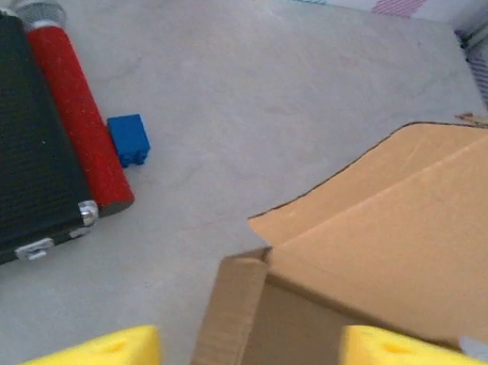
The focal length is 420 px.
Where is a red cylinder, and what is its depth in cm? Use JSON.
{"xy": [77, 108], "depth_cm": 37.9}
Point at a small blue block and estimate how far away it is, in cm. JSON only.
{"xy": [126, 129], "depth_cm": 39.9}
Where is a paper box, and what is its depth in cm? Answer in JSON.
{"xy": [456, 232], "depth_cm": 26.3}
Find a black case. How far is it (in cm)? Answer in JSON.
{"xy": [3, 194], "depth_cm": 30.7}
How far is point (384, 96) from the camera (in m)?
0.610
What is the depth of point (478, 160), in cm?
20.8
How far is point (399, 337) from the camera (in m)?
0.084
